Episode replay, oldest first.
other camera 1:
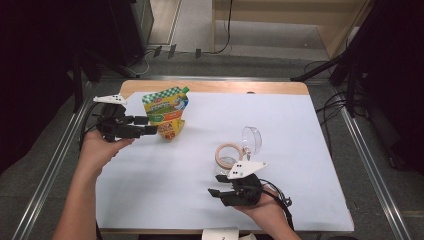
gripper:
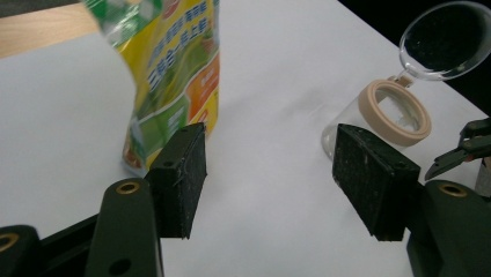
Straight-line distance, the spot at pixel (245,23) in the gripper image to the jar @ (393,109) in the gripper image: 26.5 centimetres.
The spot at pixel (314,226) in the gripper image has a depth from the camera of 26.9 centimetres.
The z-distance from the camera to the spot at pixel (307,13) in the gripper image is 49.6 centimetres.
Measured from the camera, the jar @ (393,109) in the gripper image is 30.9 centimetres away.
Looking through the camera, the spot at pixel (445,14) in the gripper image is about 24.6 centimetres away.
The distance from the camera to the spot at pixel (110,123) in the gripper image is 26.2 centimetres.
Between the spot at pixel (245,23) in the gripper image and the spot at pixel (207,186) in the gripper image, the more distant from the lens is the spot at pixel (245,23) in the gripper image.
